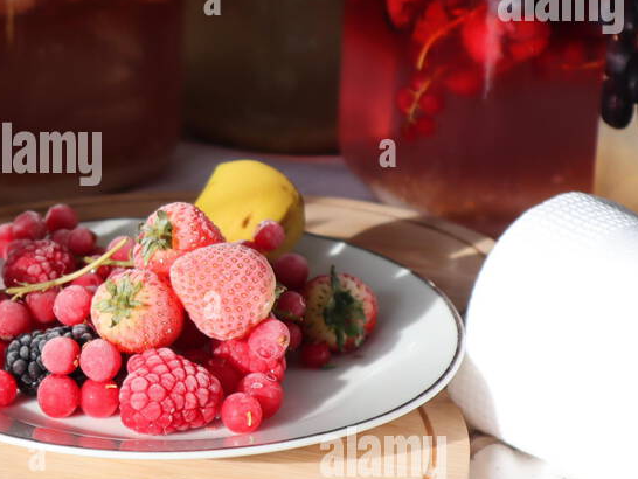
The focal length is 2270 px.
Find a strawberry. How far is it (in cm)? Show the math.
Location: (224, 287)
Opposite edges: (171, 266), (270, 306)
Apparent size = √((270 − 171)² + (306 − 266)²) = 107 px
Actual size ≈ 3.6 cm
Distance from the camera = focal length × actual size ÷ apparent size = 2270 × 3.6 ÷ 107 = 76.4 cm
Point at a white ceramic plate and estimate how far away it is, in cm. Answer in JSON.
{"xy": [310, 394], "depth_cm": 80.4}
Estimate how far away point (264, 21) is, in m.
1.021
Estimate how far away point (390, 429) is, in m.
0.789
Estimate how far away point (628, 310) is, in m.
0.757
